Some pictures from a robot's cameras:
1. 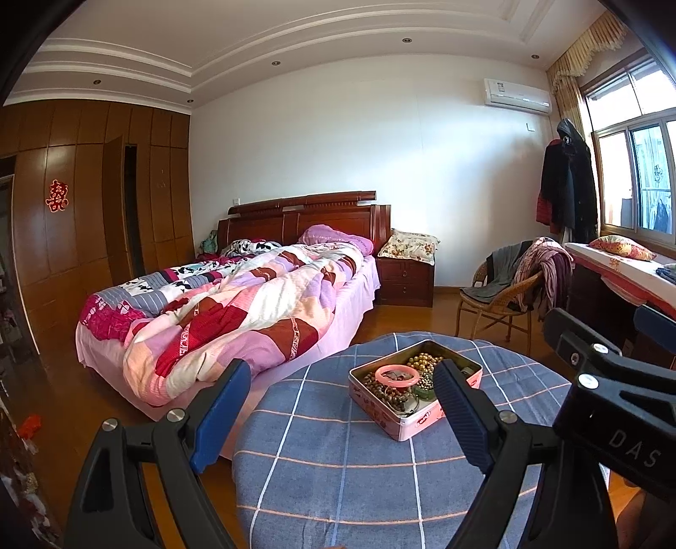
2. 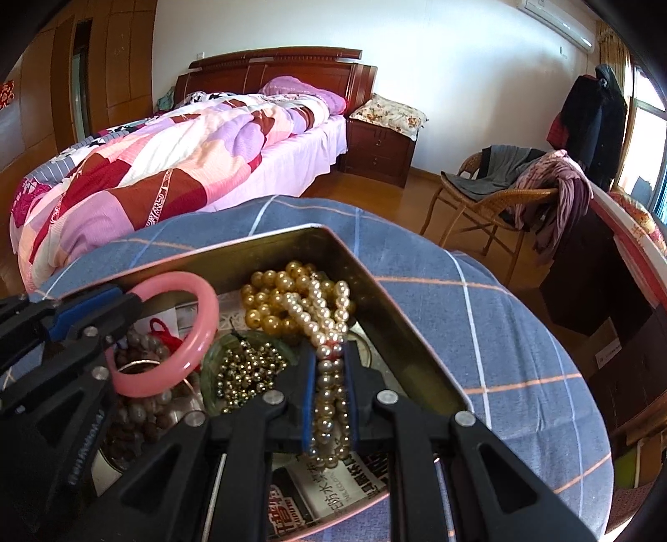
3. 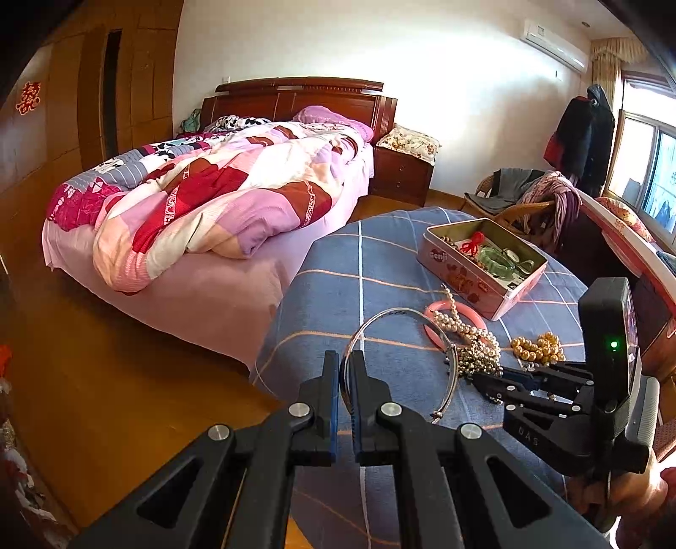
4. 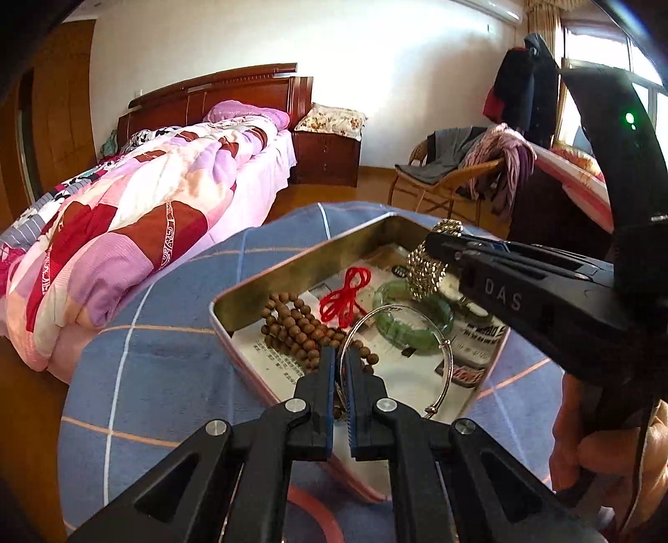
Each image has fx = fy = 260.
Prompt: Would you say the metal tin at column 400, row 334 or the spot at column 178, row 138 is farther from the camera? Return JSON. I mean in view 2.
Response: {"estimate": "spot at column 178, row 138"}

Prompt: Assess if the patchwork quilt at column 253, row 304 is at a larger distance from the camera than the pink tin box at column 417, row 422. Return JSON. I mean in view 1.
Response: {"estimate": true}

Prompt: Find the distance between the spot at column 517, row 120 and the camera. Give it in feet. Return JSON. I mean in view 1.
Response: {"estimate_ft": 6.1}

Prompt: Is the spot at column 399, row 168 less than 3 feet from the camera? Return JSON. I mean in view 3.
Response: {"estimate": false}

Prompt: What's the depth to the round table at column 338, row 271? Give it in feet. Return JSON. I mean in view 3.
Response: {"estimate_ft": 1.0}

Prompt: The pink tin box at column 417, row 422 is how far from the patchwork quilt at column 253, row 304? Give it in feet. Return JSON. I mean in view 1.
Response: {"estimate_ft": 2.7}

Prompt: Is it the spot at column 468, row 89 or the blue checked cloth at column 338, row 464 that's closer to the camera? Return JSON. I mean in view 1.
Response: {"estimate": "blue checked cloth at column 338, row 464"}

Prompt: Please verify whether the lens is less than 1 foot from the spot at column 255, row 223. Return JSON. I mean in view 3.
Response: {"estimate": false}

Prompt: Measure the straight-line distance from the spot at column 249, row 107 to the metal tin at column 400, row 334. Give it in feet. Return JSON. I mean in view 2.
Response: {"estimate_ft": 3.4}

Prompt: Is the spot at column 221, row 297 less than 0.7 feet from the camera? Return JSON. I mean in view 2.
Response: {"estimate": true}

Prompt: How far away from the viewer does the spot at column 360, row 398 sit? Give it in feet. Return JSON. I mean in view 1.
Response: {"estimate_ft": 1.3}

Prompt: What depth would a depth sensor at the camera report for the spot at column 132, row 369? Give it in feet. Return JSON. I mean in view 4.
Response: {"estimate_ft": 0.5}

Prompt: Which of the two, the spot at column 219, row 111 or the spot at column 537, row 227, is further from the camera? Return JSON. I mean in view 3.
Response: {"estimate": "spot at column 219, row 111"}

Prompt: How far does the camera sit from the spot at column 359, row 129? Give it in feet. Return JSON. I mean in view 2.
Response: {"estimate_ft": 5.4}

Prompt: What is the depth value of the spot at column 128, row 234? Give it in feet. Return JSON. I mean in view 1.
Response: {"estimate_ft": 7.2}

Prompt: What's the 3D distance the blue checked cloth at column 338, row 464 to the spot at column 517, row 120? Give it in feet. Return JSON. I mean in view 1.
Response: {"estimate_ft": 10.6}

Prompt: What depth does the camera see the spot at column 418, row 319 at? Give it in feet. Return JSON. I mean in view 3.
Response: {"estimate_ft": 0.9}

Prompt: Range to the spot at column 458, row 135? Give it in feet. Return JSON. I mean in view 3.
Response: {"estimate_ft": 6.6}

